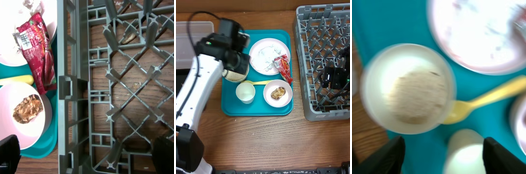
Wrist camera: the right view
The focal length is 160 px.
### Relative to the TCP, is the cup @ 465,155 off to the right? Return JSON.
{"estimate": true}

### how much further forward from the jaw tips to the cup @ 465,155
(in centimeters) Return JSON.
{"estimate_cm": 5.7}

